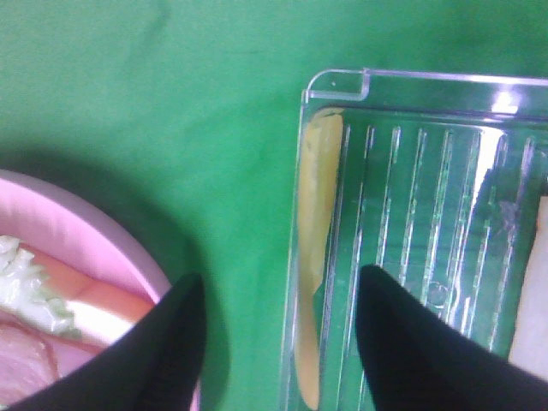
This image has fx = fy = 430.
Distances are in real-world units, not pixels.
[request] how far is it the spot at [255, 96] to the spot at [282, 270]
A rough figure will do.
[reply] about 8 centimeters
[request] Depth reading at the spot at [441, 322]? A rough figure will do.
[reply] about 9 centimeters
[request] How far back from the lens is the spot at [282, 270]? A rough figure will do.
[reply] about 21 centimeters
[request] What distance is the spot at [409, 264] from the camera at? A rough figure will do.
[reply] about 20 centimeters
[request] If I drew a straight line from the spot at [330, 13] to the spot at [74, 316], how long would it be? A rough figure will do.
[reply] about 18 centimeters
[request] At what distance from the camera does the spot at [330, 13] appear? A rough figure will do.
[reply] about 18 centimeters
